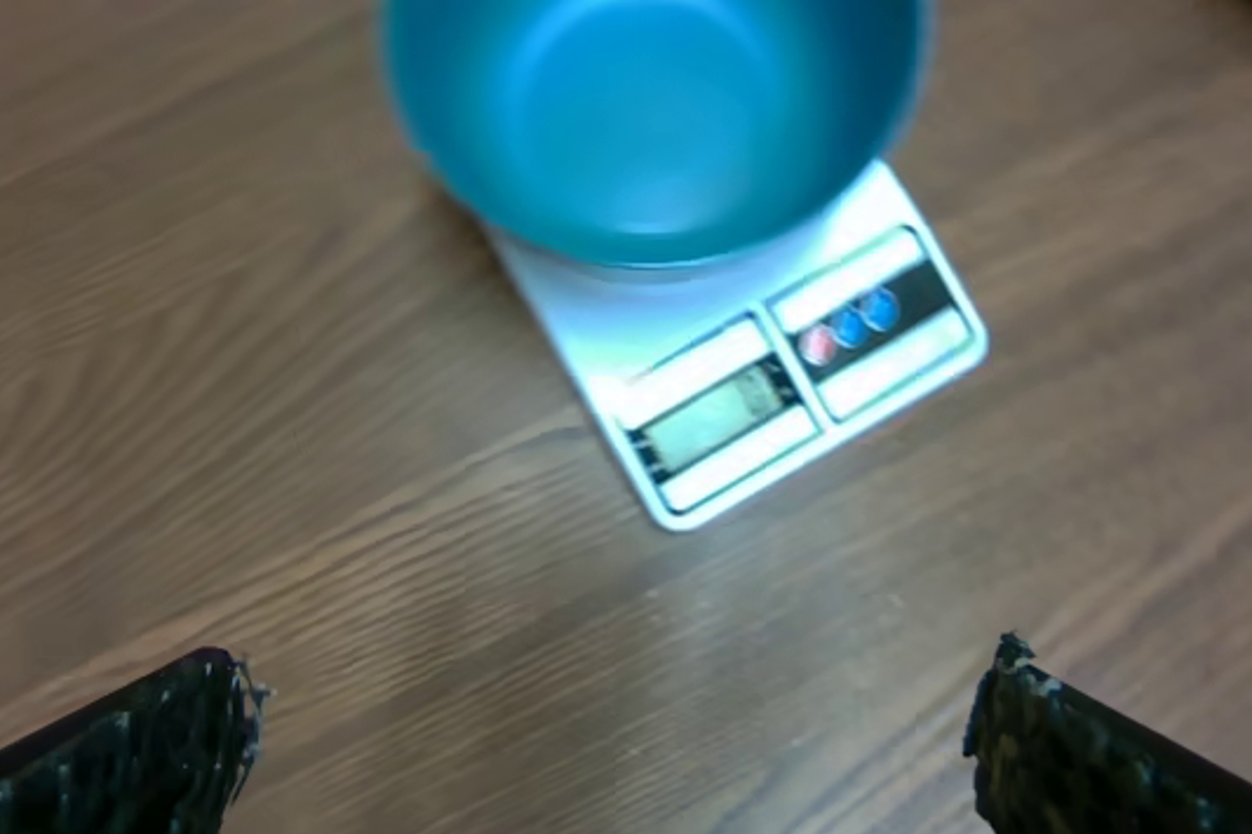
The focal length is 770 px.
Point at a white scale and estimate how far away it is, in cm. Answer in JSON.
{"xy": [748, 355], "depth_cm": 29.8}
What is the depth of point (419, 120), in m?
0.234
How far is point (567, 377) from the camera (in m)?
0.318
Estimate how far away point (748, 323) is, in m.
0.299
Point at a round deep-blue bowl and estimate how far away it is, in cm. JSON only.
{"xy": [644, 130], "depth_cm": 29.4}
